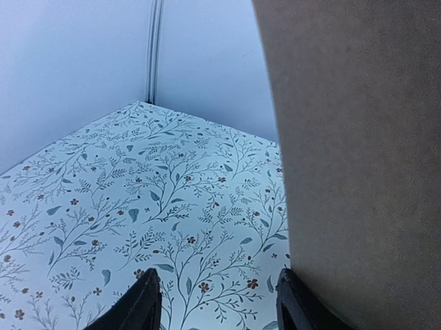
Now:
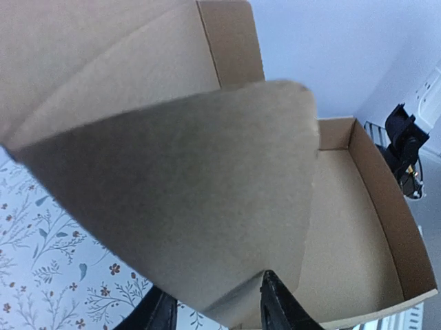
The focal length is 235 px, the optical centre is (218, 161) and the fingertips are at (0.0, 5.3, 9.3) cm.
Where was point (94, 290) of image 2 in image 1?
[120, 293]
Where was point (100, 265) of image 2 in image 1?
[125, 271]
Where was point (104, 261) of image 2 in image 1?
[128, 267]
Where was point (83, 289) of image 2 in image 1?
[109, 293]
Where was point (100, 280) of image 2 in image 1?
[125, 284]
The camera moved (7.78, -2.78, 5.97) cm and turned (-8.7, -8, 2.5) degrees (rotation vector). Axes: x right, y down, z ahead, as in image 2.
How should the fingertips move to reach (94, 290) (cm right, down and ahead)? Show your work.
In image 1: (120, 293)
Lens distortion: too large to triangulate
Depth: about 25.1 cm
Right of the camera: about -16.5 cm
Down from the camera: about 17.2 cm
From the fingertips = (right, down, depth) - fingertips = (-16.5, 17.2, 25.1) - (0.0, 5.3, 9.3) = (-16.5, 11.9, 15.8) cm
Would closing now pinch that exact spot? no
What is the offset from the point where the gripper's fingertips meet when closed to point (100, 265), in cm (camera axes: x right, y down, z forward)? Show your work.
In image 1: (125, 271)
Lens distortion: too large to triangulate
Depth: about 27.9 cm
Right of the camera: about -16.5 cm
Down from the camera: about 14.6 cm
From the fingertips = (right, down, depth) - fingertips = (-16.5, 14.6, 27.9) - (0.0, 5.3, 9.3) = (-16.5, 9.3, 18.6) cm
Would closing now pinch that exact spot? no
